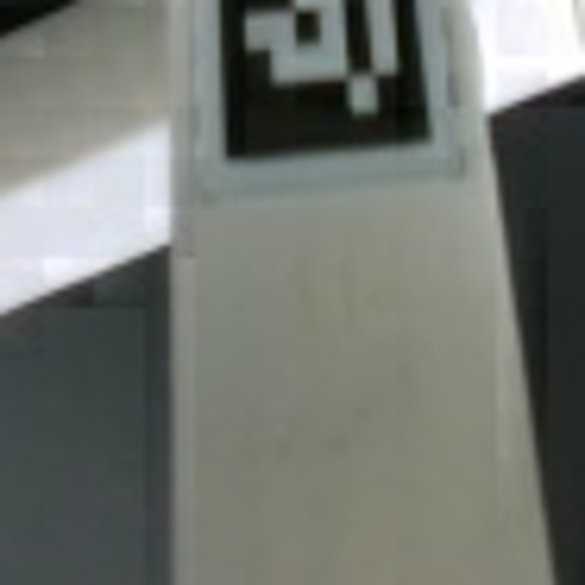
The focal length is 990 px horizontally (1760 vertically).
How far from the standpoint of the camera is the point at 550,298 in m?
0.28

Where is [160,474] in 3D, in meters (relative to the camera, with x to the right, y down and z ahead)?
(-0.041, 0.032, 0.316)

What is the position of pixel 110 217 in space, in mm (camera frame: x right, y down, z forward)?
(-40, -9, 217)

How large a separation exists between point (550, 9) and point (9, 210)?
0.12 metres

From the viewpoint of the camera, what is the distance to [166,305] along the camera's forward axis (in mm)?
278

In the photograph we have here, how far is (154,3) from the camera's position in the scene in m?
0.22

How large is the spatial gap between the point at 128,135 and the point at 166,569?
15.2 centimetres

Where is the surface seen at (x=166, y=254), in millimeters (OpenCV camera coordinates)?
(-34, -6, 268)

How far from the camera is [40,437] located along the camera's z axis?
0.31 m

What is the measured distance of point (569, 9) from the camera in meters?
0.19

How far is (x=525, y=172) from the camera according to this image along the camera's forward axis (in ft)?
0.83

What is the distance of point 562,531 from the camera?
33.3cm

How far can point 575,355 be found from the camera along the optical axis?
0.949 feet

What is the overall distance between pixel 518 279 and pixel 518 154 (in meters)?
0.03

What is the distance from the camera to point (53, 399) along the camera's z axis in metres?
0.30
